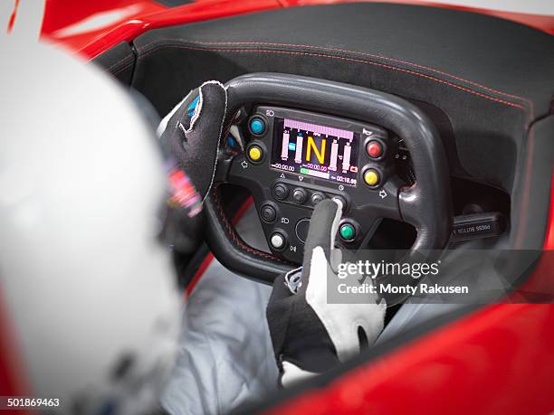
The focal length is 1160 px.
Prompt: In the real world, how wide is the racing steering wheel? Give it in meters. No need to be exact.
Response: 0.3 meters

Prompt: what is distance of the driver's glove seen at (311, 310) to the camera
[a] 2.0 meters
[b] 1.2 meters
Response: [b]

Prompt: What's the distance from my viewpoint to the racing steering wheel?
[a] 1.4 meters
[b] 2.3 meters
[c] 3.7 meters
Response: [a]

